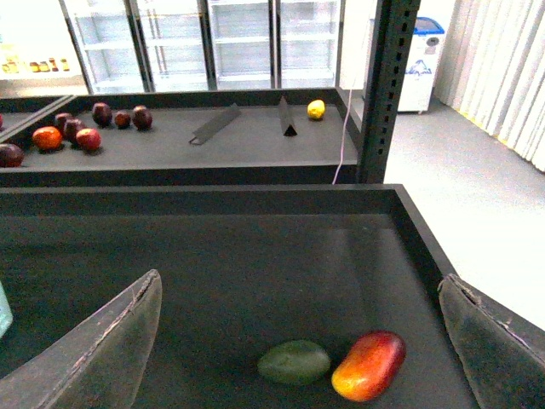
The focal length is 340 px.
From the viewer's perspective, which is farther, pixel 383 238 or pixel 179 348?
pixel 383 238

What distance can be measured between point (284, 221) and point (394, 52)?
42.6cm

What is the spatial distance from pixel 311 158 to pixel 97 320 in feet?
3.444

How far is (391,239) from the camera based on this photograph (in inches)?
29.58

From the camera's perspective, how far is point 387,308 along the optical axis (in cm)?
58.9

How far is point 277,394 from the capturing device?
1.519 ft

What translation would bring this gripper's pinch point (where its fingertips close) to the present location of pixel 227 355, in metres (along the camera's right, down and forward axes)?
(-0.076, 0.203, 0.415)

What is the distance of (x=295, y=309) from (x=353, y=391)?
0.178 meters

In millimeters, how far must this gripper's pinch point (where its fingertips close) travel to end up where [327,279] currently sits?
573

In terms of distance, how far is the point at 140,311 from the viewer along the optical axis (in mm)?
84

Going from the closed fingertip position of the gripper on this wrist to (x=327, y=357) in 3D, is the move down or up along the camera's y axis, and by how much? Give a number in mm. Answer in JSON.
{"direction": "down", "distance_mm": 185}

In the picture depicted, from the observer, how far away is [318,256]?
708mm

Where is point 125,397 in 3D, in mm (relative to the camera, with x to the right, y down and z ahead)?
(-36, 46, 81)

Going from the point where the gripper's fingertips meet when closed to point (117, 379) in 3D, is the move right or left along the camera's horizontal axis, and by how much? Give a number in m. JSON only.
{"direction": "left", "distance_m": 0.043}

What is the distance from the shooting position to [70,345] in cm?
6.8

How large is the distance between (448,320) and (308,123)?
132.5 cm

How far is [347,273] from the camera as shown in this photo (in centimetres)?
66.4

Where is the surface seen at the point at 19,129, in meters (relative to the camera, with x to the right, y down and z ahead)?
(-0.884, -0.276, 1.170)

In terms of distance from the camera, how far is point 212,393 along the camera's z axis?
0.467m

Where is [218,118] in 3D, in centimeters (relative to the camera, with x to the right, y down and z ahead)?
(-22.0, -36.6, 137.4)

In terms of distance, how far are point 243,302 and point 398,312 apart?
0.881 feet

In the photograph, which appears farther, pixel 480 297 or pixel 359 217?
pixel 359 217

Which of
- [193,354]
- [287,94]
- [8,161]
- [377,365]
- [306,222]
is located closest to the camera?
[377,365]

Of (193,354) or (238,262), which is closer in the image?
(193,354)

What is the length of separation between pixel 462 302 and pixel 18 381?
100 mm

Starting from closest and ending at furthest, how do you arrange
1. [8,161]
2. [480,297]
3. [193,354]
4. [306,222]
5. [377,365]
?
[480,297]
[377,365]
[193,354]
[306,222]
[8,161]

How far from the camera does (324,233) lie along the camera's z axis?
772 mm
